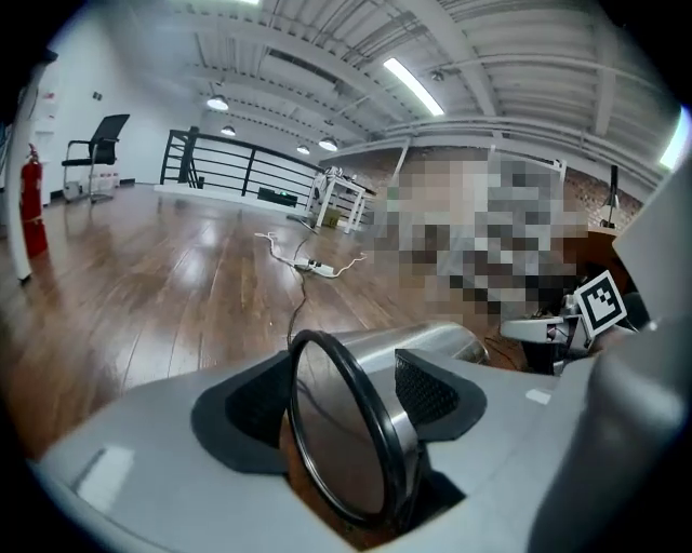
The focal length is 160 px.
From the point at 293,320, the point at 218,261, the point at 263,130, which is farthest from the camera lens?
the point at 263,130

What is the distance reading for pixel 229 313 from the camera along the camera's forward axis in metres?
0.396

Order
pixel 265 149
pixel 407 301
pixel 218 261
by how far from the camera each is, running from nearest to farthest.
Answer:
pixel 218 261 → pixel 407 301 → pixel 265 149

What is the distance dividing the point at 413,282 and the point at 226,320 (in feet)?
4.199

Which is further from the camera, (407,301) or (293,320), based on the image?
(407,301)

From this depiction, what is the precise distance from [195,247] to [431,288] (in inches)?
64.61

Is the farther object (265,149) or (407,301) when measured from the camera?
(265,149)

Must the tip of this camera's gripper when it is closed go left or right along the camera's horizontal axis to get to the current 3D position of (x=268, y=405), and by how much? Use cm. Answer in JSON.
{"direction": "left", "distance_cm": 5.0}

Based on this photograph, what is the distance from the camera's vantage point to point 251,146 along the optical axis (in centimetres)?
193.5

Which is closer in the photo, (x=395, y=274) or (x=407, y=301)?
(x=407, y=301)

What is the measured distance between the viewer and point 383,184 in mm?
3737

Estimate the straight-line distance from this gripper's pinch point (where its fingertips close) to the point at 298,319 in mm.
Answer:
419

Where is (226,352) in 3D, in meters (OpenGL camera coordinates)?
(-0.265, -0.181, -0.294)

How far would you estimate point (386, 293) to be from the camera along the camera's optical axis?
0.901m

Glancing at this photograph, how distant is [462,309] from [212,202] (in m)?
2.989

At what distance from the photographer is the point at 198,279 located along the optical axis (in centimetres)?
45.5

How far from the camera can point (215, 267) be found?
556mm

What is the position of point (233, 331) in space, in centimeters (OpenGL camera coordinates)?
(-28.5, -15.1, -35.3)

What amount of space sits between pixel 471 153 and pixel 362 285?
127.72 inches

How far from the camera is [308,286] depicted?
2.263ft

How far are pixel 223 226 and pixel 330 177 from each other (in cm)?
158.9

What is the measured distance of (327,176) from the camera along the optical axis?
2095 mm

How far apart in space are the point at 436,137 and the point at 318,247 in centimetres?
359.1

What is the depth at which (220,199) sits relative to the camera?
2055 mm

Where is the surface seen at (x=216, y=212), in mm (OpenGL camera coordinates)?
(-1275, 596, -1319)

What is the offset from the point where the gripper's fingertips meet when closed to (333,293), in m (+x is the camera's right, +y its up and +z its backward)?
(-0.059, -0.040, -0.597)

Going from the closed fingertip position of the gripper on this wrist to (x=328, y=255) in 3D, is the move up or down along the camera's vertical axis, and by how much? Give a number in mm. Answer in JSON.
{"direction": "up", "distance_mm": 176}
